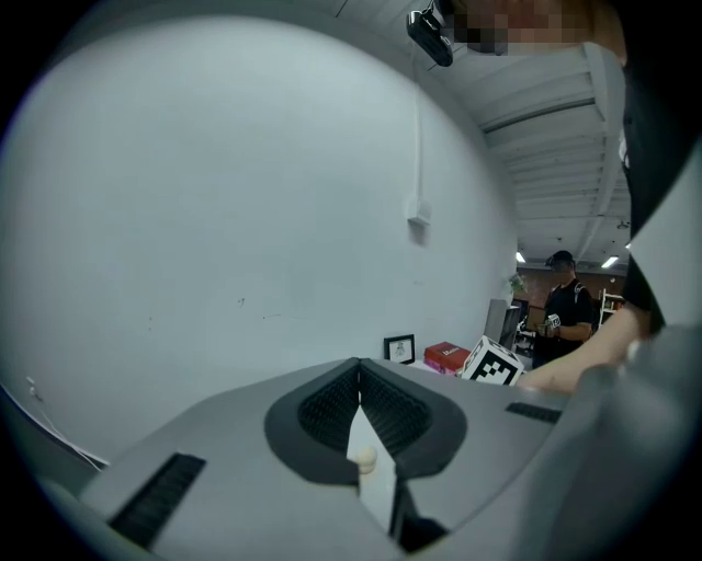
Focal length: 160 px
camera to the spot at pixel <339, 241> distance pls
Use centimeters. 45.4
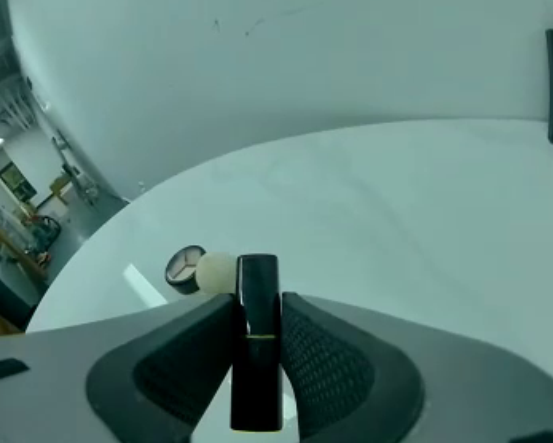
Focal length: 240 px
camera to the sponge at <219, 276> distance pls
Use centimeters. 17.0
